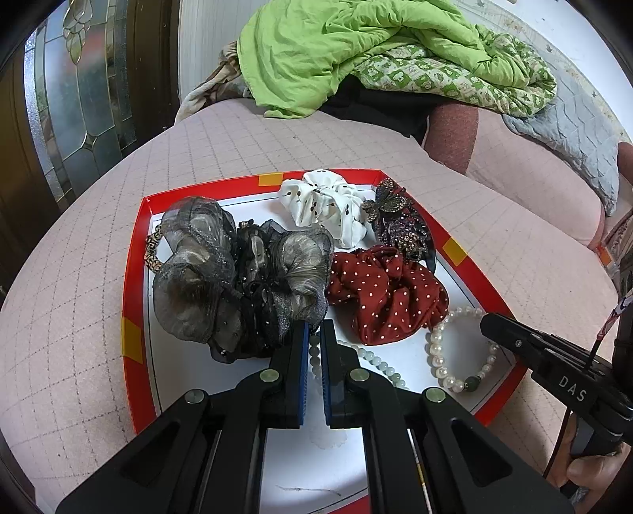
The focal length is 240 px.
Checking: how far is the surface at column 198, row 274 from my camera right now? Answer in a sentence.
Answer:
The camera is 0.104 metres from the surface at column 198, row 274.
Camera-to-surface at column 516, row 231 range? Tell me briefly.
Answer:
About 0.324 metres from the camera.
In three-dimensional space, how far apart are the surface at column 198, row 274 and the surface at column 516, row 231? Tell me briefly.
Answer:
Around 0.479 metres.
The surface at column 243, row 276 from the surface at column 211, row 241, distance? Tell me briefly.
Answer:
Around 0.025 metres, point to point.
